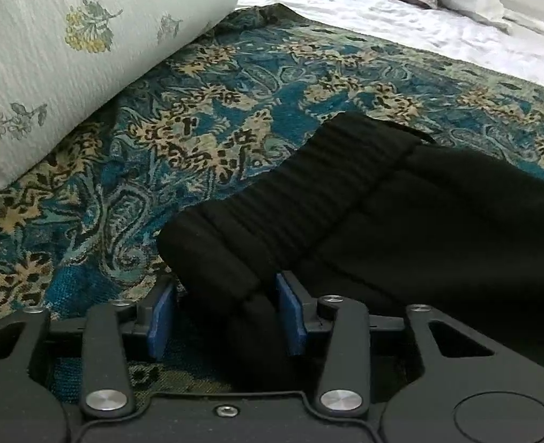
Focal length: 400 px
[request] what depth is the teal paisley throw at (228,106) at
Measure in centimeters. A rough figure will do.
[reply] 31 cm
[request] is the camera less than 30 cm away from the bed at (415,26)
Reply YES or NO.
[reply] NO
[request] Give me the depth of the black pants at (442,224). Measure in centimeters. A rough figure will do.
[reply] 18 cm
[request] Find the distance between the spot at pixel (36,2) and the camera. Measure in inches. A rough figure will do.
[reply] 8 in
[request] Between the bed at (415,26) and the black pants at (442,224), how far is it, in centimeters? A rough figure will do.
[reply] 58 cm
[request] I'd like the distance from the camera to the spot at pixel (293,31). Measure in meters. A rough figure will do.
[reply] 0.50 m
